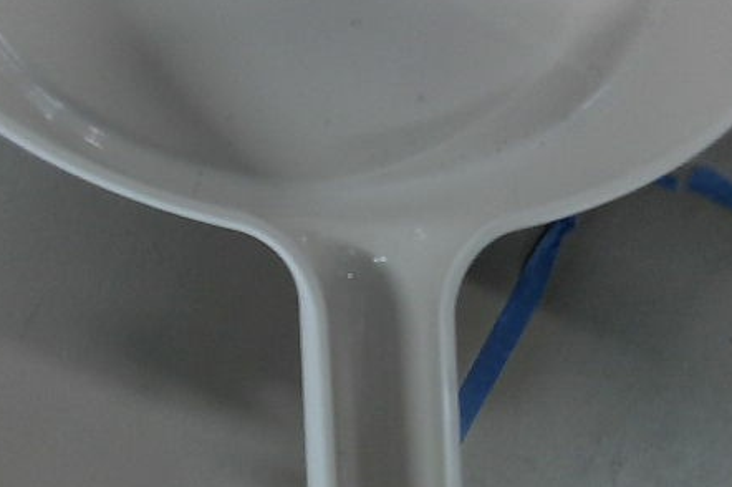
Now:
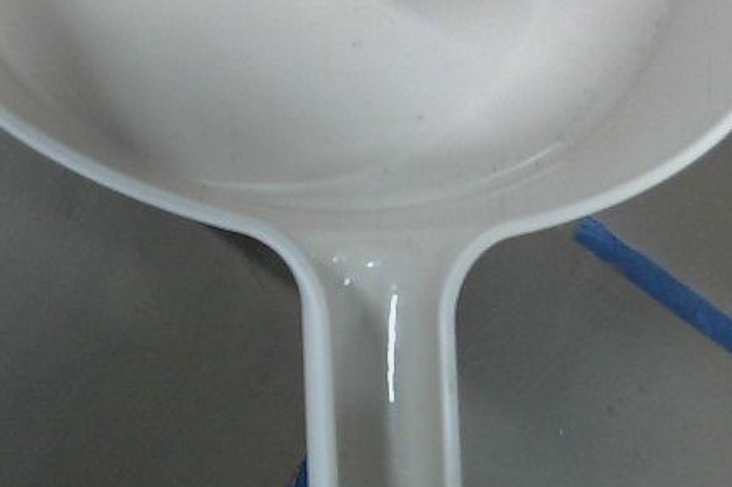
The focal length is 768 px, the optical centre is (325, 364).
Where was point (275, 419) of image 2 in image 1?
hidden
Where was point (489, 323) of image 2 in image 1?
[610, 274]
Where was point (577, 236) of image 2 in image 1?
[690, 184]
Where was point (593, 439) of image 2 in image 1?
[717, 370]
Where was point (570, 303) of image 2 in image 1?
[689, 247]
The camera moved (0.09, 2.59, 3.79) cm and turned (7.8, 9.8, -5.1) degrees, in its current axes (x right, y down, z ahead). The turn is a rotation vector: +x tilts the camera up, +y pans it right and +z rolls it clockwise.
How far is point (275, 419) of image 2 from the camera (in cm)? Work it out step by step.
In image 1: hidden, so can't triangulate
Depth by eye ≈ 23.6 cm
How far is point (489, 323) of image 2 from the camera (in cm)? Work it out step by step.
In image 1: (610, 274)
Lens distortion: small
Without the rotation = (610, 274) rotated by (-7.8, -9.8, 5.1) degrees = (469, 399)
Disparity in y = 399 - 323 = 76 px
Pixels from centre = 399 - 364 = 35 px
Depth = (focal length · move down - pixels from centre · move ahead) / disparity = (768 · 2.59 - 35 · 3.79) / 76 = (1989.12 - 132.65) / 76 = 1856.47 / 76 = 24.4 cm
